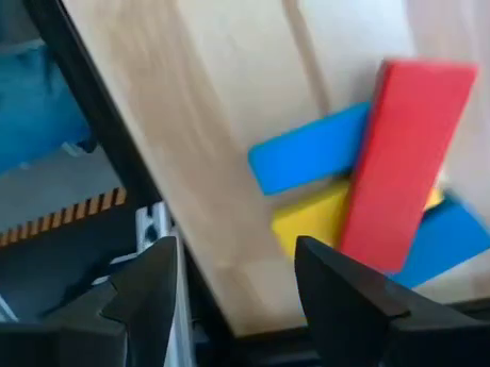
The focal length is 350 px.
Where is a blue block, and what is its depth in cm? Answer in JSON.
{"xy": [308, 154], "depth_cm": 16.0}
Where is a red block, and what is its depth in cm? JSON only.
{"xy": [424, 89], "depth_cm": 12.5}
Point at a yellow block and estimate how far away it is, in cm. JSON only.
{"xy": [310, 218], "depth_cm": 17.2}
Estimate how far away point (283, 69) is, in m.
0.156
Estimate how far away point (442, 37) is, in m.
0.136
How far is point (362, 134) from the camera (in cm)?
14.9
